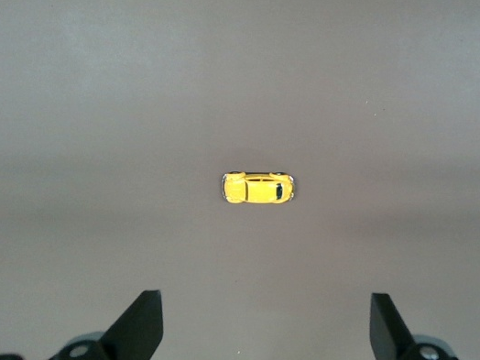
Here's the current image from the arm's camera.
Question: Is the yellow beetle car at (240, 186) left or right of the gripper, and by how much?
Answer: left 6.5 cm

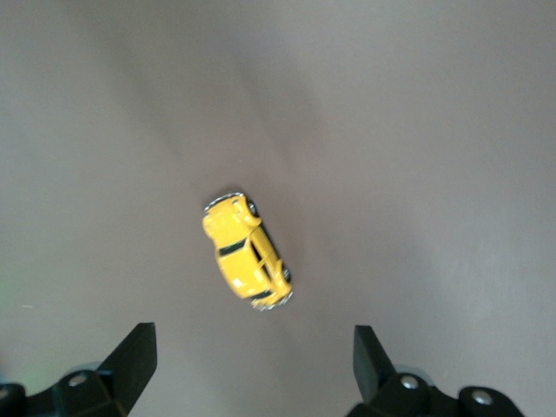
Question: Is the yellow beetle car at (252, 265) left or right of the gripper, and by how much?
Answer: left 1.1 cm

